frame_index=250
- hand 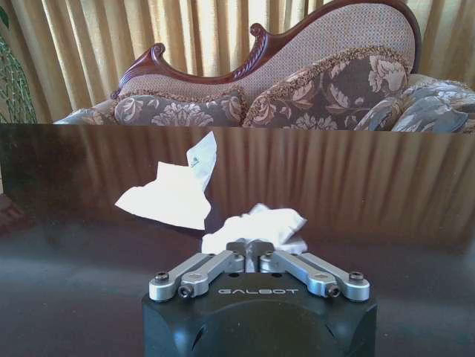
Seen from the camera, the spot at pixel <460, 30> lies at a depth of 1.80 meters.
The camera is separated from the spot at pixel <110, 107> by 1.59 meters.
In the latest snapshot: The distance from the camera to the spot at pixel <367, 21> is 1.36 meters.
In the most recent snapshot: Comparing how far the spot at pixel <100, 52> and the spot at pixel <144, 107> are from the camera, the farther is the spot at pixel <100, 52>.
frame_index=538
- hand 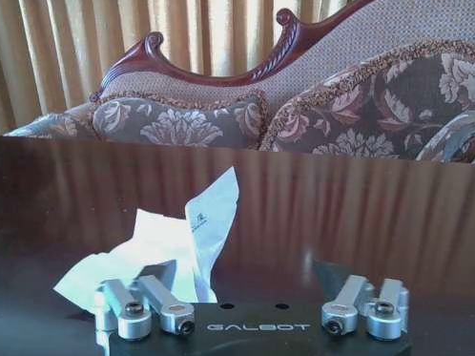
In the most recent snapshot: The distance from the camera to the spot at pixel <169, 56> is 2.13 meters.
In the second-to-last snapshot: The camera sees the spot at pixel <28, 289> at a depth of 0.22 meters.
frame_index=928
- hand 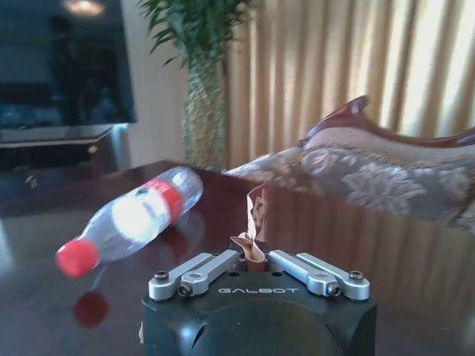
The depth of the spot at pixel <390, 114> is 1.87 meters.
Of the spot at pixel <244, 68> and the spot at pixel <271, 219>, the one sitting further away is the spot at pixel <244, 68>.
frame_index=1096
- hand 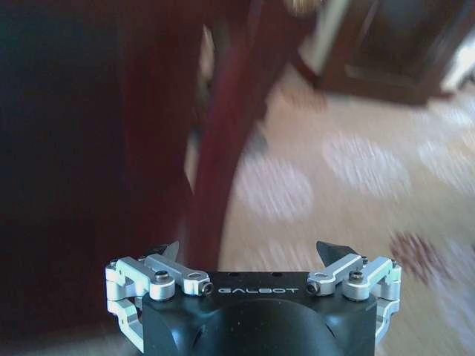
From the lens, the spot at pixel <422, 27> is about 1.64 meters away.
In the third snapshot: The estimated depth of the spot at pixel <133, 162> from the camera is 2.55 meters.
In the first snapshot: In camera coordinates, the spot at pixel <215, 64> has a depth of 2.10 meters.
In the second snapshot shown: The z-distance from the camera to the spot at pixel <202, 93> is 1.56 meters.
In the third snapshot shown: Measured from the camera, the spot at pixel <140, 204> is 0.32 meters away.
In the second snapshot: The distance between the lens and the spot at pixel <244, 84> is 1.57 meters.
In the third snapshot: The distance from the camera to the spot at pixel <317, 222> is 0.37 meters.
